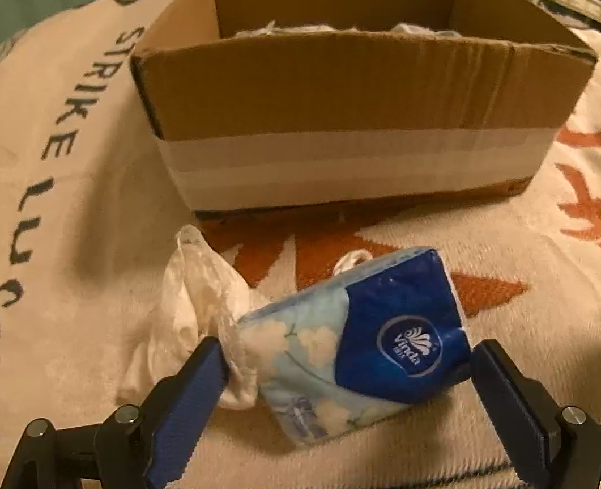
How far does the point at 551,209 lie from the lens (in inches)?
7.61

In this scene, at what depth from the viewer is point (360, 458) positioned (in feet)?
0.374

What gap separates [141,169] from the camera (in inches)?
9.04

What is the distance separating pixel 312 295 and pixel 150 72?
0.326ft

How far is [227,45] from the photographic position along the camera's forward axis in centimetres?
10.4

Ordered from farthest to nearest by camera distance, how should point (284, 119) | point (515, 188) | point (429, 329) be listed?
point (515, 188)
point (284, 119)
point (429, 329)

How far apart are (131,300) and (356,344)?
13.4 cm

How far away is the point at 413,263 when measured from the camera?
0.354 ft

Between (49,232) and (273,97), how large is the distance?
0.202 m

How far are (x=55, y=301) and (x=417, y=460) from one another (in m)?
0.217

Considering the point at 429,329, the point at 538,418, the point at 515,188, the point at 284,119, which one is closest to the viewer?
the point at 538,418

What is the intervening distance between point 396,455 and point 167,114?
0.157 meters

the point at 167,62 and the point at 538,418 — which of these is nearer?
the point at 538,418

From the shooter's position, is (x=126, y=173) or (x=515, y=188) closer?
(x=515, y=188)

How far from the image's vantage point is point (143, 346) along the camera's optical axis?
15.7 centimetres

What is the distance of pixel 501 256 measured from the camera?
159 mm

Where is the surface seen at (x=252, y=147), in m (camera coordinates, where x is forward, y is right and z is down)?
(0.142, -0.021, -0.040)

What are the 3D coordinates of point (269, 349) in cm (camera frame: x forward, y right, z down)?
(10.7, -1.0, 3.3)

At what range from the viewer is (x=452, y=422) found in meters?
0.110

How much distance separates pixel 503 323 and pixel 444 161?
0.081 metres

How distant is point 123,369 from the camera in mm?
154

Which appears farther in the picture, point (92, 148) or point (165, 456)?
point (92, 148)

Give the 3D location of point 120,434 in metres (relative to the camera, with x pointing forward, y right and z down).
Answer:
(0.066, -0.045, 0.044)
